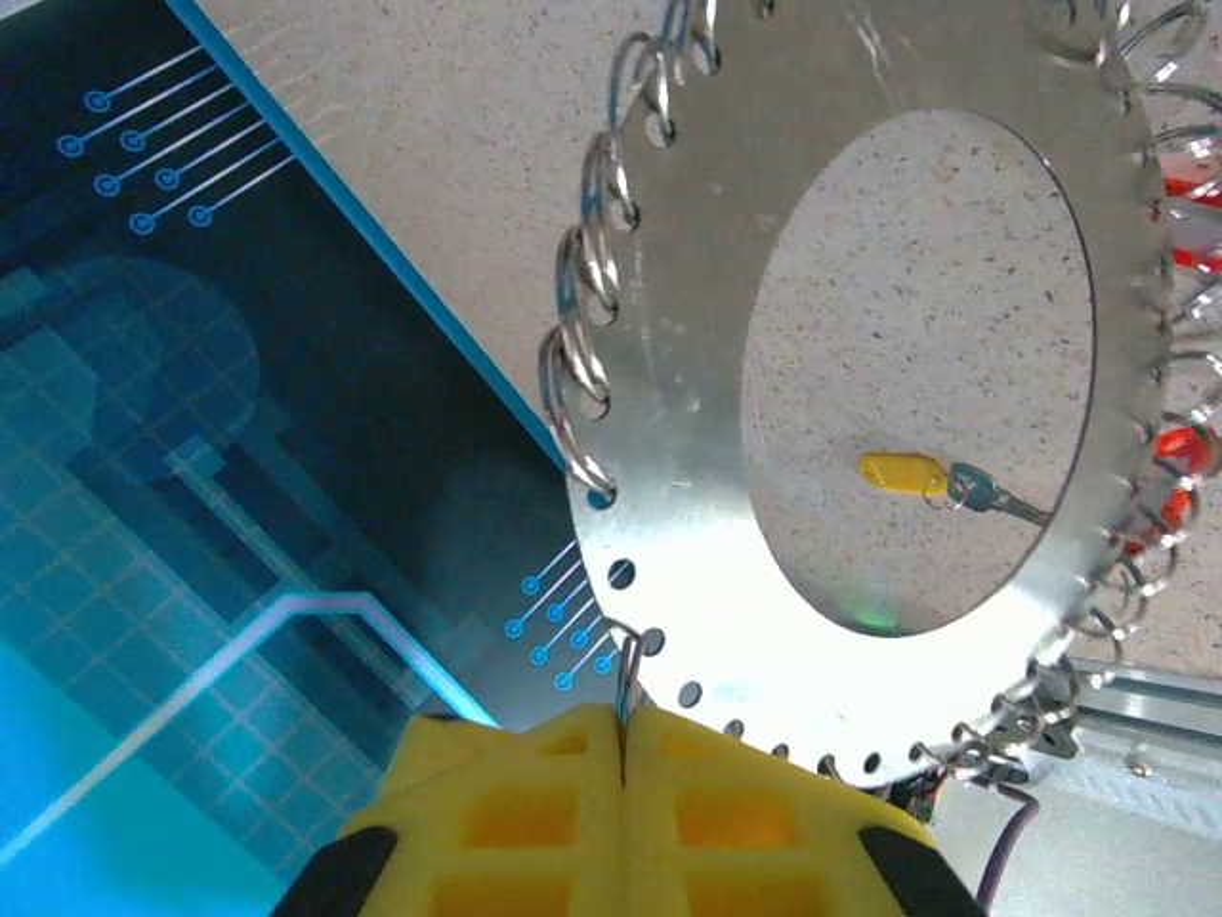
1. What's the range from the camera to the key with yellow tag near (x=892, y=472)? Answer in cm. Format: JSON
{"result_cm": 35.4}
